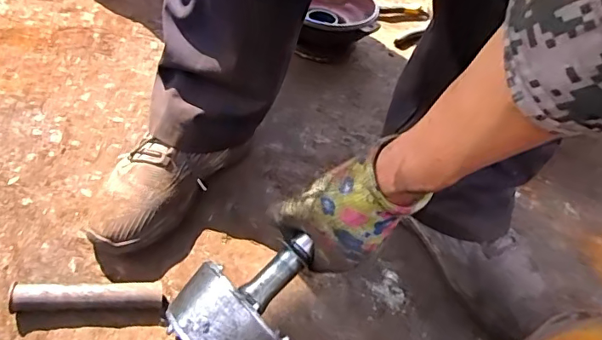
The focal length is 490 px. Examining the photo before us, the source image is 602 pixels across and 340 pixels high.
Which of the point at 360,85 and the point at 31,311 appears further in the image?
the point at 360,85

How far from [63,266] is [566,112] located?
466mm

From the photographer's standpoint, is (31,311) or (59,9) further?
(59,9)

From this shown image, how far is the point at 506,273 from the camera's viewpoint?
22.08 inches

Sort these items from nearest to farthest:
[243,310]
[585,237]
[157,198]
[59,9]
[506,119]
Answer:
1. [506,119]
2. [243,310]
3. [157,198]
4. [585,237]
5. [59,9]

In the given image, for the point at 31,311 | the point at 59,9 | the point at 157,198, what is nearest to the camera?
the point at 31,311

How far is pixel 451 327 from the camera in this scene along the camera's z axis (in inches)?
21.93

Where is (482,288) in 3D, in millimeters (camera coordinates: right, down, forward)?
(185, 123, 562)

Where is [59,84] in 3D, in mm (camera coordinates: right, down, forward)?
(-360, -126, 674)

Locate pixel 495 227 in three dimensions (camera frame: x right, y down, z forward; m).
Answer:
(0.199, 0.059, 0.562)

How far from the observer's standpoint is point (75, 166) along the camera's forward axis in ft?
1.92

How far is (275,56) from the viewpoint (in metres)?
0.52

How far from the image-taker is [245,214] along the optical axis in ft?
1.96

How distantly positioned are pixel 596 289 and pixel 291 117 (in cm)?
42.0

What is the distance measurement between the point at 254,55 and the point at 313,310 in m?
0.27

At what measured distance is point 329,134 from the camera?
0.72 meters

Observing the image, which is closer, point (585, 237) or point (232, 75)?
point (232, 75)

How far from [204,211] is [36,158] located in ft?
0.76

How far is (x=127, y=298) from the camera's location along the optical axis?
0.47m

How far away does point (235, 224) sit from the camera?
586mm

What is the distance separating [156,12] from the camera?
0.83 meters

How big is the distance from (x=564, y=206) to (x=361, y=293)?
32.7cm

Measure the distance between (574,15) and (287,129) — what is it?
1.606 ft
